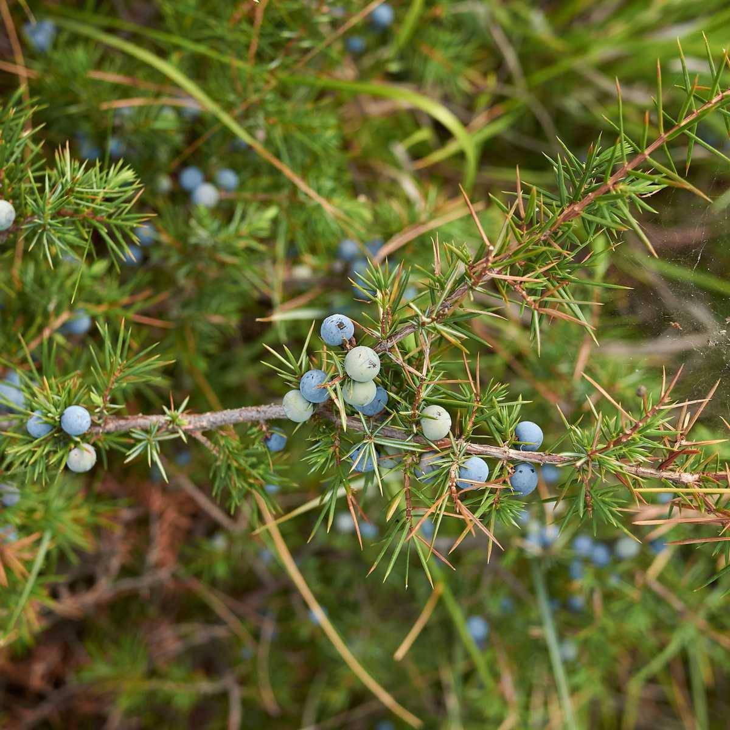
estimated depth of the brown bark on branch at (391, 434):
23.9 centimeters
depth of the cluster of berries at (378, 401):
23.7 centimeters
